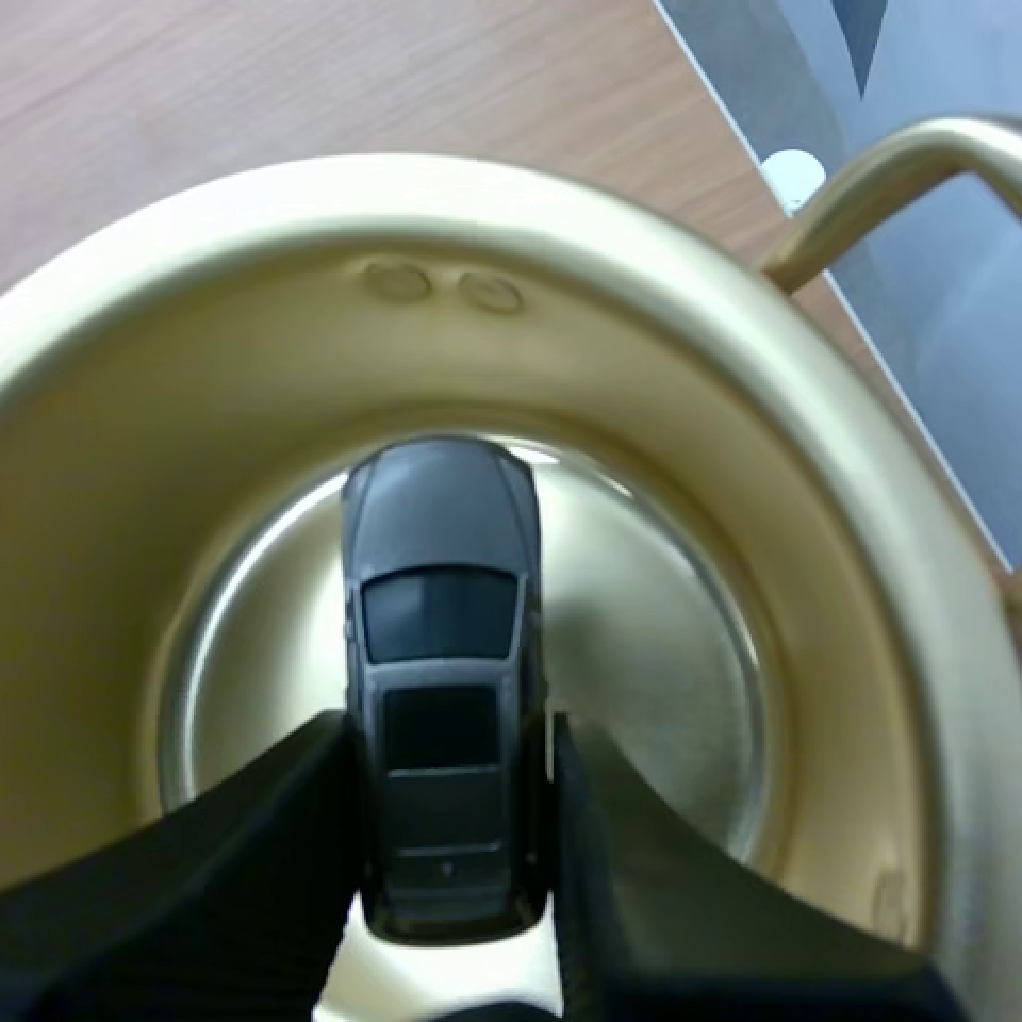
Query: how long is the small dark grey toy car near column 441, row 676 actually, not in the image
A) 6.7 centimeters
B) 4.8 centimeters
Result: A
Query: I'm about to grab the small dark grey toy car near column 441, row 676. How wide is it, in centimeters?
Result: 2.5 centimeters.
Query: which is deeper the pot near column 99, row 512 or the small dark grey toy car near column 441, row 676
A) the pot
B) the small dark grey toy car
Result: A
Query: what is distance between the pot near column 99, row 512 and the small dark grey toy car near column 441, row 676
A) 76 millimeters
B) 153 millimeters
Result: A
